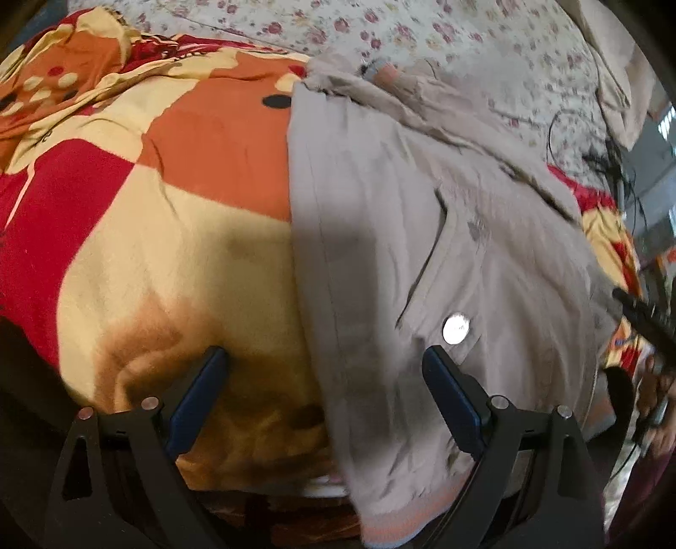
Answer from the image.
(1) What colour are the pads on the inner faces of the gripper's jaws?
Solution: Dark blue
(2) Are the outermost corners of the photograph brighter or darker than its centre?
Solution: The outermost corners are generally darker than the centre.
(3) Give the depth of the beige jacket at (443, 254) relative to the camera. I need it in inches.
Solution: 5.5
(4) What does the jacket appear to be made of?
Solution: The jacket appears to be made of woven fabric.
(5) In this picture, how far from the camera is the surface at (263, 82)? I need it in inches.
Solution: 7.8
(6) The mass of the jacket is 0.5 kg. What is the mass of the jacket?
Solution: The mass of the jacket is 0.5 kg.
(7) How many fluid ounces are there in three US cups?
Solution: There are 24 US fluid ounces in three US cups.
